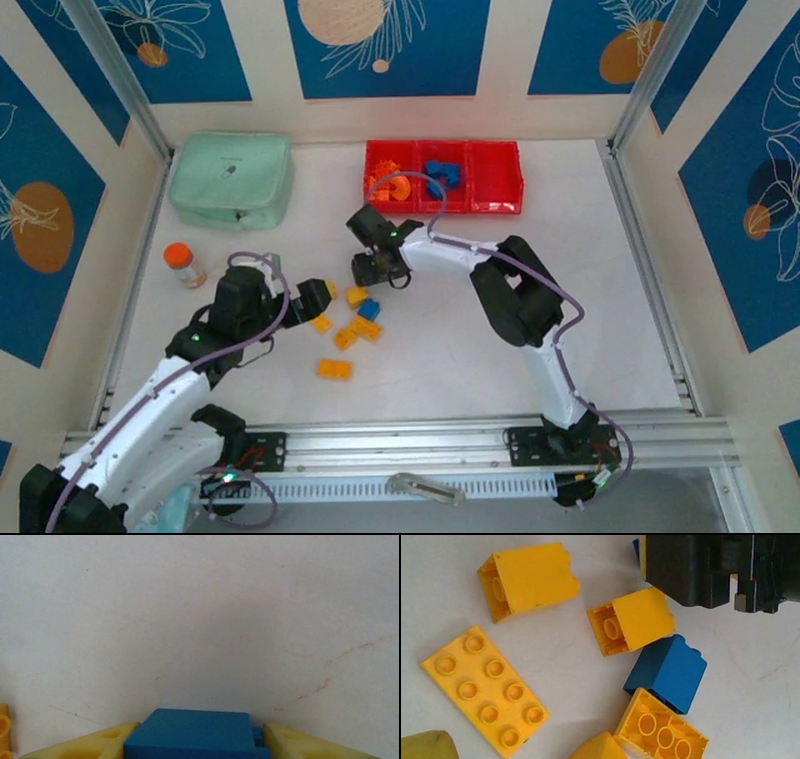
Work out how far the gripper fingertips are from the yellow bricks at [485, 690].
A. 13cm
B. 7cm
A
